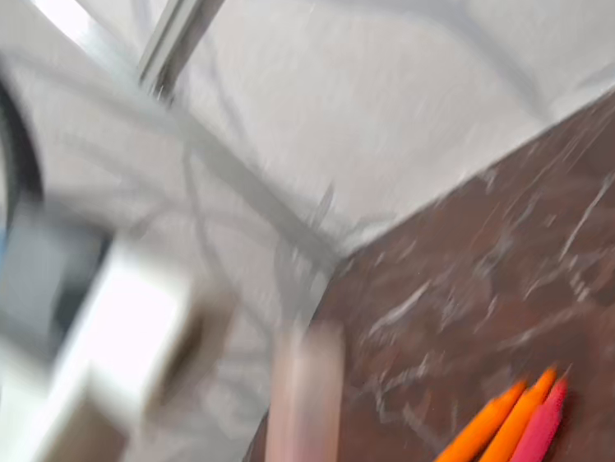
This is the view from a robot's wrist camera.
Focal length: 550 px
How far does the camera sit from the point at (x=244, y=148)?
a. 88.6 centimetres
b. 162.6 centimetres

a

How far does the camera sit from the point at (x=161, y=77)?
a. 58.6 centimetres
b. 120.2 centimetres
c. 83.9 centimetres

c

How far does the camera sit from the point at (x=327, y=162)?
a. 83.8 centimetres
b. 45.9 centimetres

a

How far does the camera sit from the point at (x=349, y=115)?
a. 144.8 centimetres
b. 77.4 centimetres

b

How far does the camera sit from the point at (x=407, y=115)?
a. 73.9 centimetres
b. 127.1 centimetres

a

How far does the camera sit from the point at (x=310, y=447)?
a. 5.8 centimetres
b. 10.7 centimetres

b

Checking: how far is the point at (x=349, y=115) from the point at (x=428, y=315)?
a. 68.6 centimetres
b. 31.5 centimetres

b

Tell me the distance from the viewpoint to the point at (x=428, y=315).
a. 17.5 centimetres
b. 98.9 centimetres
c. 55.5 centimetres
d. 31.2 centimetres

c

